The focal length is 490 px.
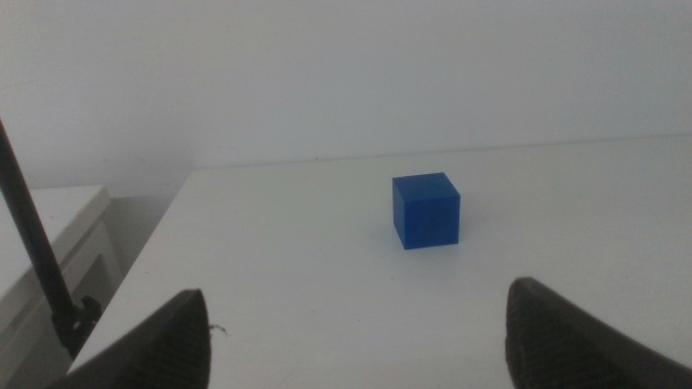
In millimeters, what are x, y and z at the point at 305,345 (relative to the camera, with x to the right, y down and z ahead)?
(-33, 106, 351)

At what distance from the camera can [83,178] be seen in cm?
67.1

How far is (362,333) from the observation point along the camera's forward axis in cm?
35.6

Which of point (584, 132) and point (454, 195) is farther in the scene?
point (584, 132)

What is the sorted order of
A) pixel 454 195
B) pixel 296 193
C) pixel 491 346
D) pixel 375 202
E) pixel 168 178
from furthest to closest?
pixel 168 178 → pixel 296 193 → pixel 375 202 → pixel 454 195 → pixel 491 346

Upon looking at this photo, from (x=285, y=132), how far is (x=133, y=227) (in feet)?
0.89

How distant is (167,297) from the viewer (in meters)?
0.41

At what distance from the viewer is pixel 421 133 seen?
0.64m

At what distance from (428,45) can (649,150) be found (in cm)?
29.9

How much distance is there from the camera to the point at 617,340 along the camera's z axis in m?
0.09

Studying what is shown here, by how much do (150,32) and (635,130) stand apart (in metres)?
0.62

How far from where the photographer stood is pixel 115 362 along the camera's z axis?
83 millimetres

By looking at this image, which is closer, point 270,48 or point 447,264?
point 447,264

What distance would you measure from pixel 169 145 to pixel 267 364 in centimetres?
40.4

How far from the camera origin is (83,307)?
491mm

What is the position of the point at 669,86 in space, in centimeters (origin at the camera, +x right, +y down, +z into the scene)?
(39.6, -13.7, 61.0)

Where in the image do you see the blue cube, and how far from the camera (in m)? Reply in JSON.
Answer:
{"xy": [427, 211], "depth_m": 0.425}

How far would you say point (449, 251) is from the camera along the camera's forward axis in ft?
1.45
